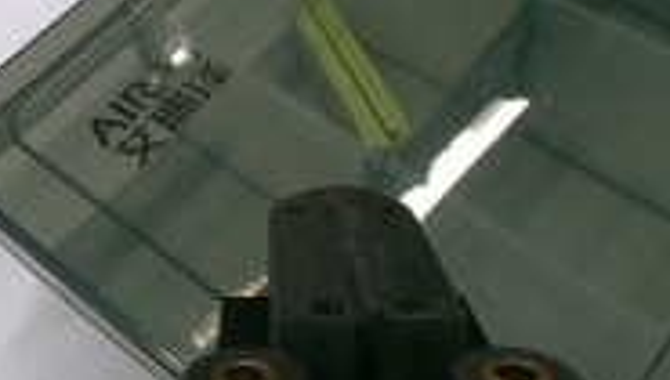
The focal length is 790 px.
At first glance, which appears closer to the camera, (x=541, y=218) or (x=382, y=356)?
(x=382, y=356)

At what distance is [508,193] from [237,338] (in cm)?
10.2

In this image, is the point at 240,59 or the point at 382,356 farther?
the point at 240,59

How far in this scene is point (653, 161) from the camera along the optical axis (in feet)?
0.54

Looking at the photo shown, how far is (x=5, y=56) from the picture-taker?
211 millimetres

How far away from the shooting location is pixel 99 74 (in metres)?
0.16

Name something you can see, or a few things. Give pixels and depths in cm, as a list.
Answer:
- thin yellow-green stick [349, 66]: 18.3 cm

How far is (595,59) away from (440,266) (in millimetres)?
80

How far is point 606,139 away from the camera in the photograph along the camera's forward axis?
0.555 feet

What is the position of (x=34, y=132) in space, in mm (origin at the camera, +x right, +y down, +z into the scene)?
(-58, -11, 148)

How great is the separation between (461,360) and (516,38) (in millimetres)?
92

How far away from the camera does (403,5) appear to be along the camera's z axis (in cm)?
18.2

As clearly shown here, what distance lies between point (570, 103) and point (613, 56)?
18 millimetres

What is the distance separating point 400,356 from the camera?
0.08 m

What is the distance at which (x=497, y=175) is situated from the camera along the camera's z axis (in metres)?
0.18

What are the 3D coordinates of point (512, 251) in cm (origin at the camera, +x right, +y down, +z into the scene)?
(2.8, 1.0, 12.7)

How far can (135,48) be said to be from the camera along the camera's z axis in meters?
0.16

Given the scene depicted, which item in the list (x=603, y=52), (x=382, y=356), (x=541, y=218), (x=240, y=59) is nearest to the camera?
(x=382, y=356)
